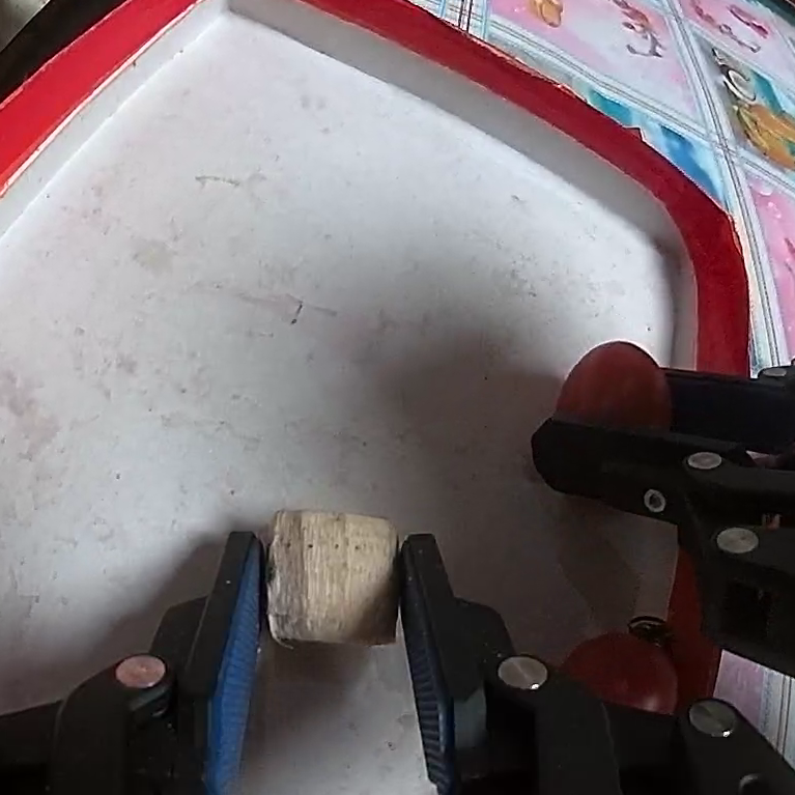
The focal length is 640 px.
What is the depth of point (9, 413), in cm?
12.6
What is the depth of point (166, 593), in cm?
12.0
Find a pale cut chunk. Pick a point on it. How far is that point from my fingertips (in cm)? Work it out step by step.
Where the fingertips would meet: at (331, 552), depth: about 13.1 cm
Pale cut chunk: at (335, 591), depth: about 10.7 cm
Forward = object depth - fingertip depth = 10.7 - 13.1 = -2.4 cm
Right of the fingertips: about 0.1 cm
Down from the fingertips: about 0.1 cm
Straight-line distance = sqrt(forward^2 + right^2 + down^2) = sqrt((-2.4)^2 + 0.1^2 + 0.1^2) = 2.4 cm
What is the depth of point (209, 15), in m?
0.187
